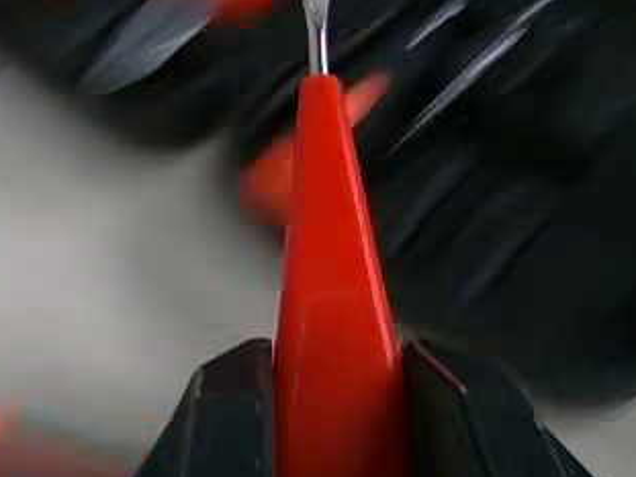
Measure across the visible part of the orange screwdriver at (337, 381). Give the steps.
Actual span ~ 1.4 cm
Opposite edges: (276, 384), (404, 379)
Span in the image = sqrt((404 - 276)**2 + (384 - 379)**2) = 128 px
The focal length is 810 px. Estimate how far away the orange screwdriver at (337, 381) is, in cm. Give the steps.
Distance from the camera = focal length * actual span / span in the image = 810 * 1.4 / 128 = 8.9 cm
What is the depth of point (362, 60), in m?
0.231
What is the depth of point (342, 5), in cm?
23.9
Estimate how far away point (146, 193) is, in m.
0.228
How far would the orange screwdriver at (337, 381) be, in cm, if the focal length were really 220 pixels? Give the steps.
Distance from the camera = focal length * actual span / span in the image = 220 * 1.4 / 128 = 2.4 cm
